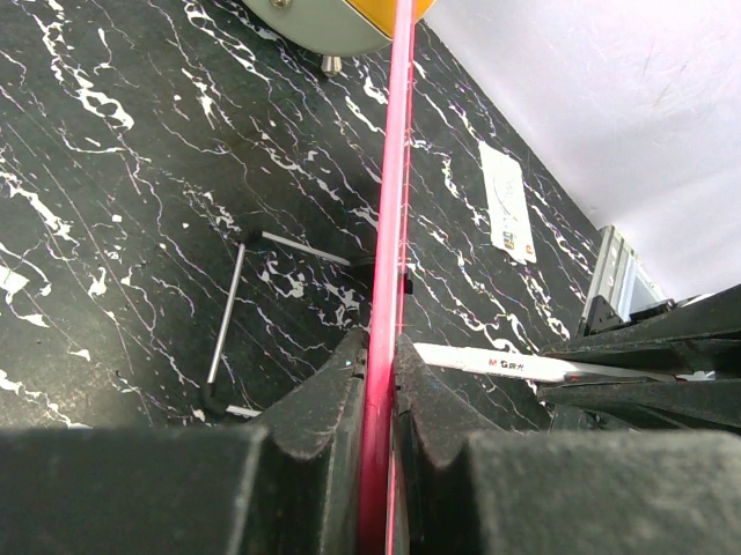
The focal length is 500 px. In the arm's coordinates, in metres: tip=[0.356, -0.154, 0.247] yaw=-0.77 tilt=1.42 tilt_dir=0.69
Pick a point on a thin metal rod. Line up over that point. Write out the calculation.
Thin metal rod: at (228, 310)
Spot straight below the gripper: (154, 452)
Error right in the image: about 0.031 m
Error up in the image: about 0.108 m
Image right, in the arm's axes = (cos(yaw), sin(yaw)) = (cos(-0.77), sin(-0.77)) = (0.718, -0.696)
Image up, in the arm's axes = (-sin(yaw), cos(yaw)) = (0.696, 0.718)
Move = error right * image right + error up * image up = 0.031 * (0.718, -0.696) + 0.108 * (0.696, 0.718) = (0.097, 0.056) m
Goal = tip + move = (0.356, -0.154) + (0.097, 0.056) = (0.453, -0.098) m
Length of the move = sqrt(0.097^2 + 0.056^2) = 0.112 m
Lined up to begin with (within 0.02 m)? 0.112 >= 0.02, so no
